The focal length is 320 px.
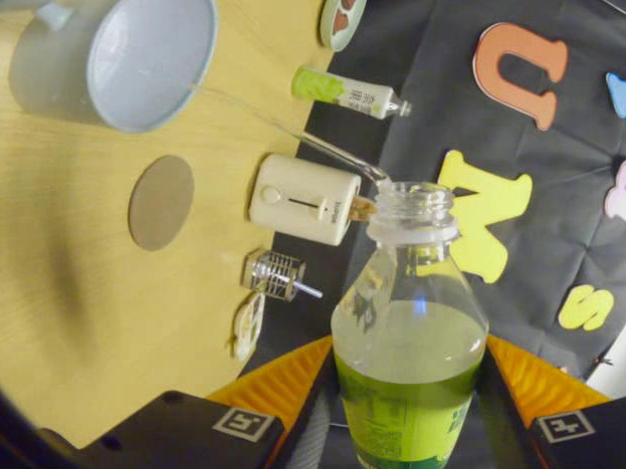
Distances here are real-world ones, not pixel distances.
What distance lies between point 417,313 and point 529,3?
3.422 feet

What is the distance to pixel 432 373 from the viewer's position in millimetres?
97

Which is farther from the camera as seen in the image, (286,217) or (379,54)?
(379,54)

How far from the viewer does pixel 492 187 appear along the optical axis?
0.740 m

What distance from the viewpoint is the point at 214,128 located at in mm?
363

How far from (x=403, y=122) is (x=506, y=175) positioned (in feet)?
1.063

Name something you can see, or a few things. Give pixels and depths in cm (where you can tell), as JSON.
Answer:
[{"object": "clear bottle", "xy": [410, 329]}, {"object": "round brown coaster", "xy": [161, 202]}, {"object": "pale tag", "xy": [249, 325]}, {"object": "small round dish", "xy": [344, 5]}, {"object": "cream box-shaped gadget", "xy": [304, 199], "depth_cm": 48.9}, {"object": "wooden table", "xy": [52, 279]}]

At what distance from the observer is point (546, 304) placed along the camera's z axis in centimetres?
81.3

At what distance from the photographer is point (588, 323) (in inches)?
31.85

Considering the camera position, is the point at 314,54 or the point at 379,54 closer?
the point at 314,54

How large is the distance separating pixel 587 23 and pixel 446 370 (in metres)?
1.170

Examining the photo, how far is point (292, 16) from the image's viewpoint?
378mm

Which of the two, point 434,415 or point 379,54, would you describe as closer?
point 434,415

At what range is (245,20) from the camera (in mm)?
292

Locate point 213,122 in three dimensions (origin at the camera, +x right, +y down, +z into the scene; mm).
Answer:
(-128, -146, 355)

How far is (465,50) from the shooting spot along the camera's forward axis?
0.628 metres

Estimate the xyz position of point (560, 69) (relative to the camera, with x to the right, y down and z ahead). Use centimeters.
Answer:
(65.9, -53.9, 59.4)

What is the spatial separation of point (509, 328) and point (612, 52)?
3.751ft
